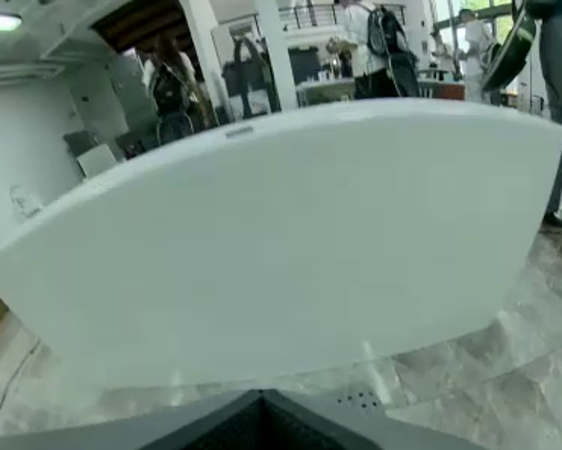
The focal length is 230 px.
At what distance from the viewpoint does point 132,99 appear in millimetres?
2698

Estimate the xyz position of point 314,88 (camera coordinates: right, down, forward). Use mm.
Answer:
(380, -1553, 2483)

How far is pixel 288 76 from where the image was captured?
2602mm

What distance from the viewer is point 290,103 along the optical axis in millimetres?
2733

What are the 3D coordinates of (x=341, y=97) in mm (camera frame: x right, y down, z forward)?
(707, -1513, 2581)

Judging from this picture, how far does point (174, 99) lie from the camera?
180.3cm

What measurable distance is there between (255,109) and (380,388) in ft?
8.529

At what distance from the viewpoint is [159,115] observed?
1.829 m

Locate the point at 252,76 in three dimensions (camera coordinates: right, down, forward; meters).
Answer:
(-0.339, -1.923, 2.767)

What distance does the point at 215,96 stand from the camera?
290.2 centimetres

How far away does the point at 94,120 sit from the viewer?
3.579 metres

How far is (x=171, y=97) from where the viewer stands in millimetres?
1791

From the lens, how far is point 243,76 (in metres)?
2.768
